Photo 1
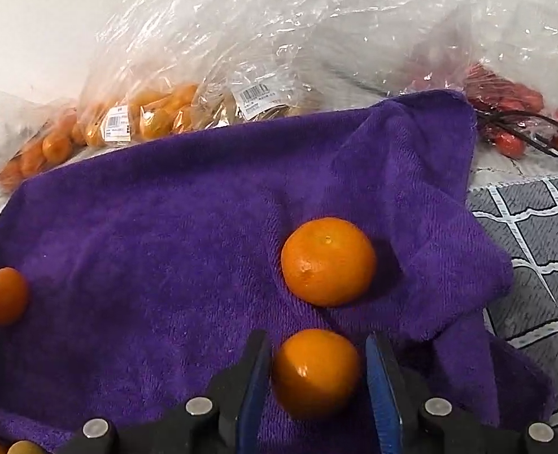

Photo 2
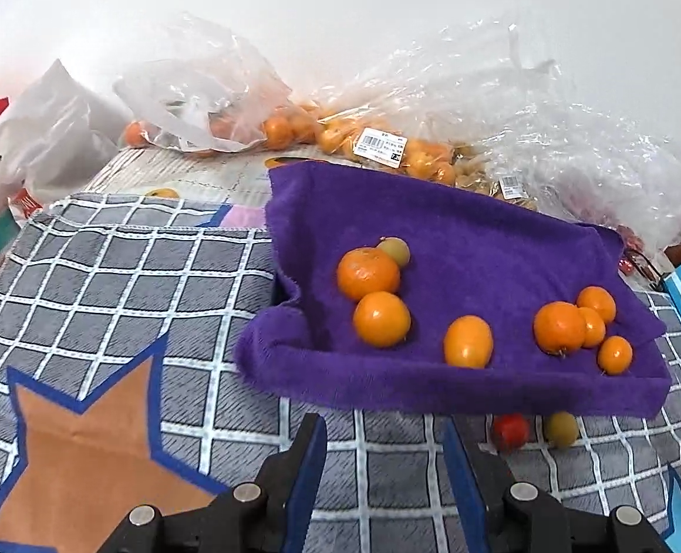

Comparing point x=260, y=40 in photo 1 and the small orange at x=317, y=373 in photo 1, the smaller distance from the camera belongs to the small orange at x=317, y=373 in photo 1.
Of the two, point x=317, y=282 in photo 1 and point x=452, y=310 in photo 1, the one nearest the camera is point x=452, y=310 in photo 1.
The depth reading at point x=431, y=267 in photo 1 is 12.2 centimetres.
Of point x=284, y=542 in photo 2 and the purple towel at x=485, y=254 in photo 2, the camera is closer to point x=284, y=542 in photo 2.
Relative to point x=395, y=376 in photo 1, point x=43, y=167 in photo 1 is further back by 28.0 centimetres.
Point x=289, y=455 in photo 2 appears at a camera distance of 8.8 centimetres.
